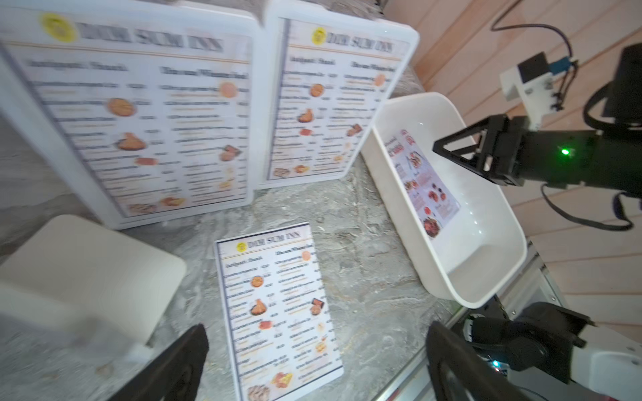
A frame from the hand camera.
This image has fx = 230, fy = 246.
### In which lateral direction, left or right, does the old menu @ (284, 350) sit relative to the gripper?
left

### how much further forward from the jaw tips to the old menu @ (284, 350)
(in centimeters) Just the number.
12.1

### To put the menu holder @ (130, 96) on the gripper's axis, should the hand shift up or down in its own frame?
up

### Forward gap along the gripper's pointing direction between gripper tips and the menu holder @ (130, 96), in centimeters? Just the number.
11.8

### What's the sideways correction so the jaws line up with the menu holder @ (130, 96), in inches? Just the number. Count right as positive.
-5.3

